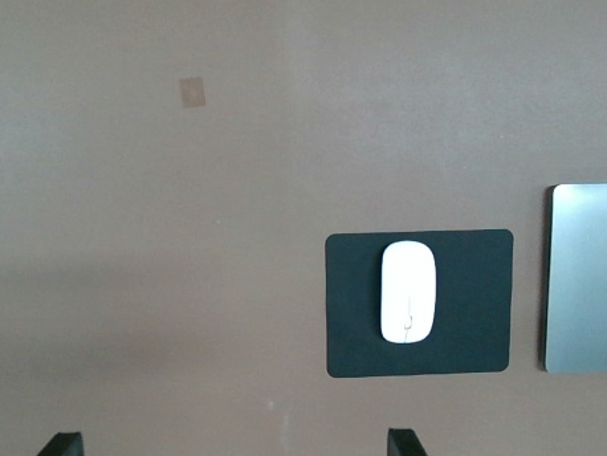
For this image, determine the depth of the mouse near (x=408, y=292).
About 57 cm.
How far is pixel (x=309, y=142) to the mouse near (x=408, y=292)?
About 19 cm.
distance camera pixel (x=61, y=159)
About 53 cm.
